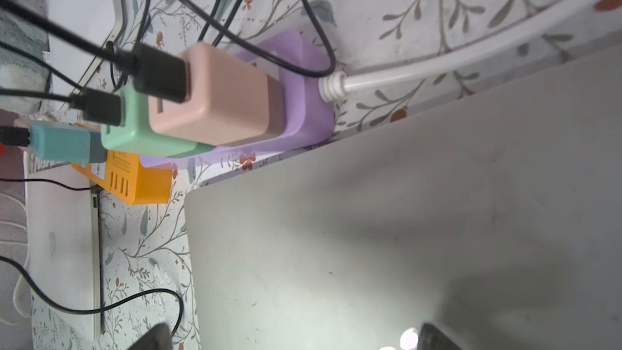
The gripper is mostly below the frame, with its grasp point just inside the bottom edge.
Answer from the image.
Query: Gripper needs to go left or right to reach the orange power strip at pixel (138, 185)?
Result: Left.
Query: how far in front of the tool tip is the orange power strip at pixel (138, 185), along the approach
In cm, please.
Result: 13.5 cm.
